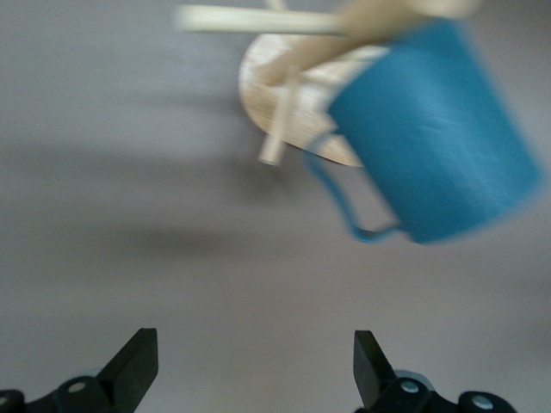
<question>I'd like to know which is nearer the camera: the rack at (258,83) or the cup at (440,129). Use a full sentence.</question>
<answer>The rack at (258,83) and the cup at (440,129) differ in depth, and the closer of them is the cup.</answer>
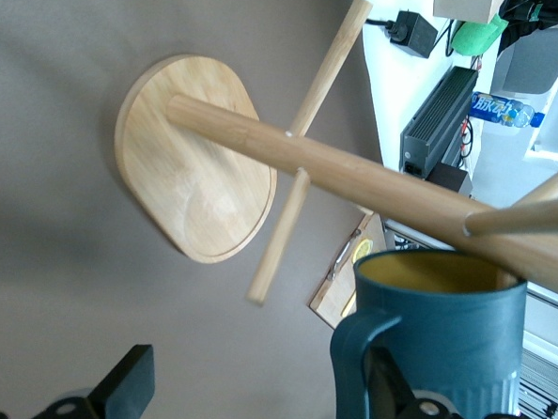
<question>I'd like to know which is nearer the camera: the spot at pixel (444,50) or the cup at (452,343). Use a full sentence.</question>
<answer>The spot at pixel (444,50) and the cup at (452,343) differ in depth, and the closer of them is the cup at (452,343).</answer>
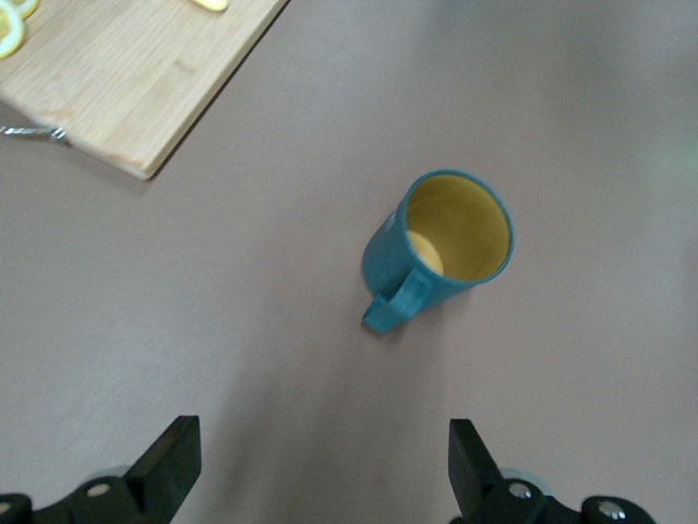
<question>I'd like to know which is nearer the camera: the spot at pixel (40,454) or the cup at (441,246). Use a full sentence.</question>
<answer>The spot at pixel (40,454) and the cup at (441,246) differ in depth, and the closer of them is the spot at pixel (40,454).</answer>
